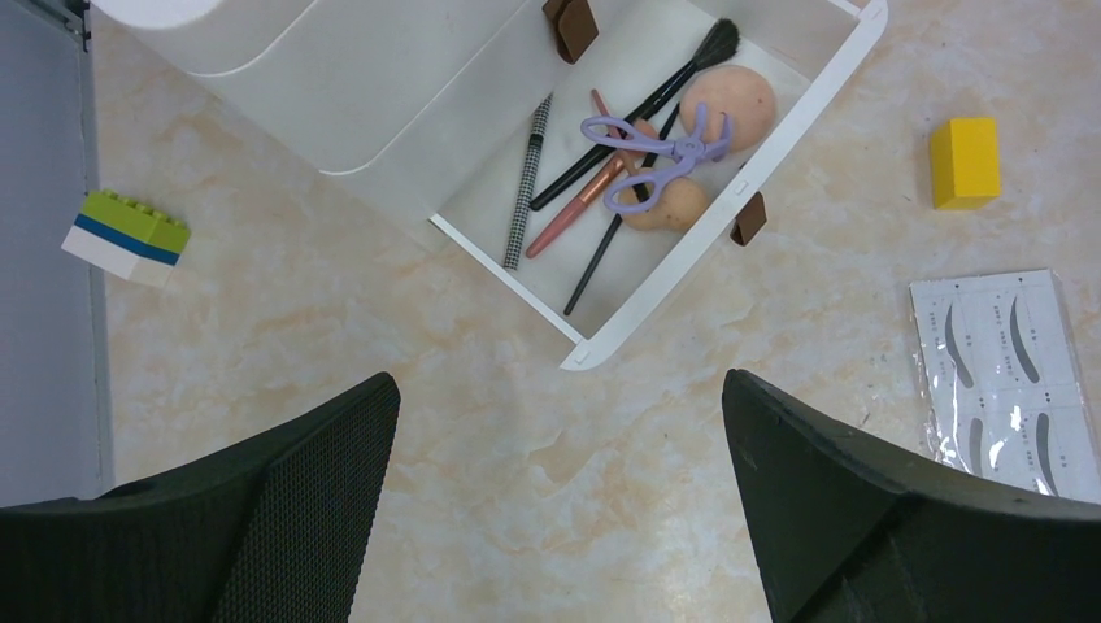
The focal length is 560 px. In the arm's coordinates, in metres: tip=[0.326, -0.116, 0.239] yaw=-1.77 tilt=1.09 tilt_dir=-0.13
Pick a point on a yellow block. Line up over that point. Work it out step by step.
Yellow block: at (965, 139)
Spot straight below the gripper: (605, 413)
Gap right in the picture ~ 0.222 m
Gap up in the picture ~ 0.160 m
Picture right, in the arm's axes = (cos(yaw), sin(yaw)) = (cos(-1.77), sin(-1.77)) = (-0.198, -0.980)
Picture up, in the arm's axes = (-sin(yaw), cos(yaw)) = (0.980, -0.198)
Move = gap right * picture right + gap up * picture up = 0.222 * (-0.198, -0.980) + 0.160 * (0.980, -0.198) = (0.113, -0.249) m
Target = tip + move = (0.326, -0.116) + (0.113, -0.249) = (0.439, -0.365) m
Length of the move = sqrt(0.113**2 + (-0.249)**2) = 0.273 m
Already lined up (within 0.02 m)? 0.273 >= 0.02, so no
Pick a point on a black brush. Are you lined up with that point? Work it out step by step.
Black brush: at (717, 51)
Spot straight below the gripper: (605, 413)
Gap right in the picture ~ 0.079 m
Gap up in the picture ~ 0.229 m
Picture right, in the arm's axes = (cos(yaw), sin(yaw)) = (cos(-1.77), sin(-1.77)) = (-0.198, -0.980)
Picture up, in the arm's axes = (-sin(yaw), cos(yaw)) = (0.980, -0.198)
Move = gap right * picture right + gap up * picture up = 0.079 * (-0.198, -0.980) + 0.229 * (0.980, -0.198) = (0.209, -0.123) m
Target = tip + move = (0.326, -0.116) + (0.209, -0.123) = (0.535, -0.239) m
Length of the move = sqrt(0.209**2 + (-0.123)**2) = 0.243 m
Lined up (within 0.02 m)? 0.243 >= 0.02, so no
